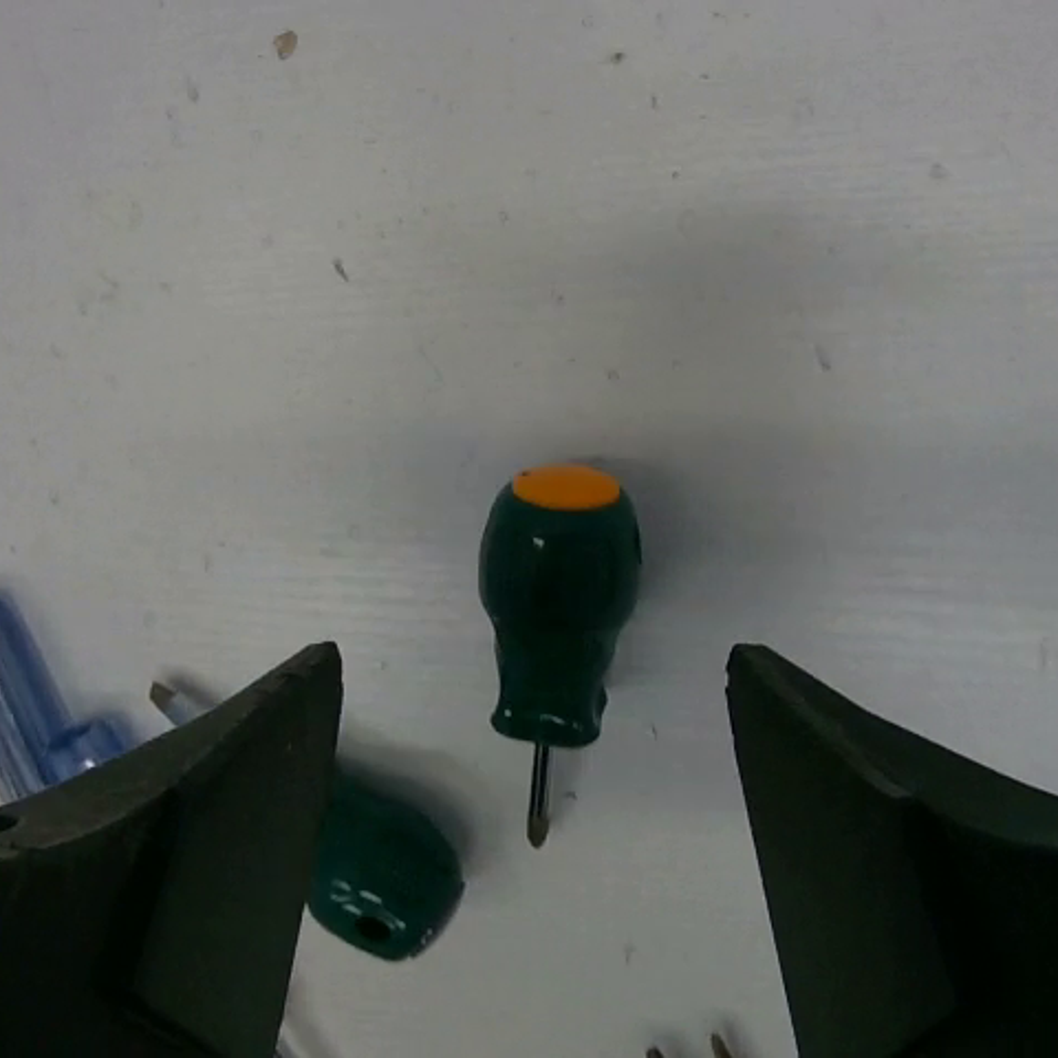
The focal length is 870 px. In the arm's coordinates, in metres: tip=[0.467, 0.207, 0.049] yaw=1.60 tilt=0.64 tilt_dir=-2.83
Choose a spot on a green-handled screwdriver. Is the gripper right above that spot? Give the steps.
Green-handled screwdriver: pixel (558, 578)
Where the gripper would land: (561, 618)
Gap right in the picture: about -0.001 m
Gap up in the picture: about 0.009 m
Picture right, in the arm's axes = (cos(yaw), sin(yaw)) = (cos(1.60), sin(1.60)) = (-0.029, 1.000)
Picture up, in the arm's axes = (-sin(yaw), cos(yaw)) = (-1.000, -0.029)
Move = gap right * picture right + gap up * picture up = -0.001 * (-0.029, 1.000) + 0.009 * (-1.000, -0.029) = (-0.009, -0.001) m
New position = tip + move = (0.467, 0.207) + (-0.009, -0.001) = (0.458, 0.206) m
Distance to move = sqrt((-0.009)^2 + (-0.001)^2) = 0.009 m
Lined up (within 0.02 m)? 0.009 < 0.02, so yes
